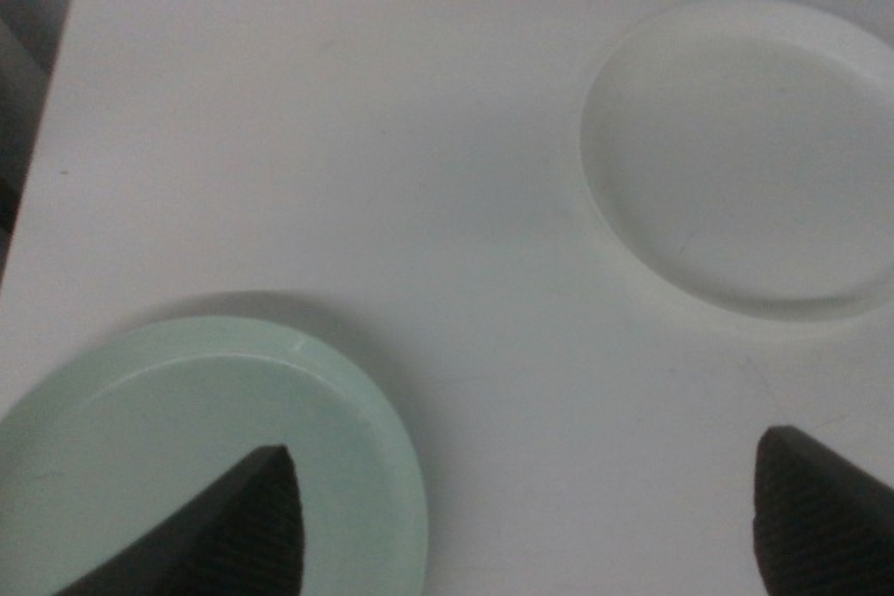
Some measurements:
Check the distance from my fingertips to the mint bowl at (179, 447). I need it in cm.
24.5 centimeters
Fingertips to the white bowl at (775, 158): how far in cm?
31.1 centimeters
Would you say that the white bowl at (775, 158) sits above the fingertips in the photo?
yes
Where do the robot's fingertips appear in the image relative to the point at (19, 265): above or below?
below
